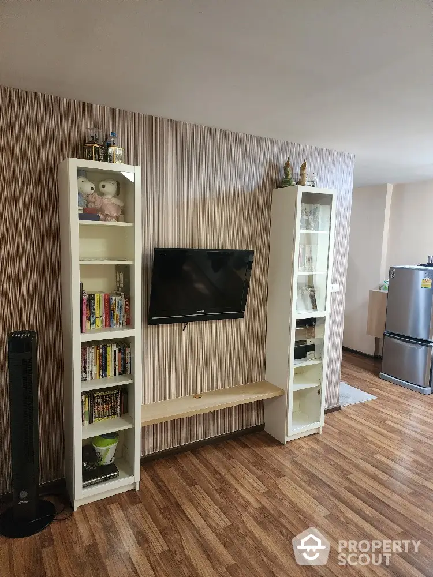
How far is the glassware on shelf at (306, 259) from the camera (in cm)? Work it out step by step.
Endpoints: (306, 244), (306, 271)
Real size ≈ 24.2 cm
Apparent size = 271 - 244 = 27 px
Focal length ≈ 390 px
Distance = focal length * real size / apparent size = 390 * 24.2 / 27 = 349.6 cm
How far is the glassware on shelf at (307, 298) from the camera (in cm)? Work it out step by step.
Endpoints: (307, 284), (307, 311)
Real size ≈ 23.3 cm
Apparent size = 311 - 284 = 27 px
Distance = focal length * real size / apparent size = 390 * 23.3 / 27 = 336.6 cm
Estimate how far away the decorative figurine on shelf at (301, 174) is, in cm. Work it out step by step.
Endpoints: (305, 160), (301, 186)
Real size ≈ 22.0 cm
Apparent size = sqrt((305 - 301)^2 + (186 - 160)^2) = 26 px
Distance = focal length * real size / apparent size = 390 * 22.0 / 26 = 330.0 cm
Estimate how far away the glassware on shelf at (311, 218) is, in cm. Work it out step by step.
Endpoints: (310, 203), (310, 230)
Real size ≈ 23.2 cm
Apparent size = 230 - 203 = 27 px
Distance = focal length * real size / apparent size = 390 * 23.2 / 27 = 335.1 cm
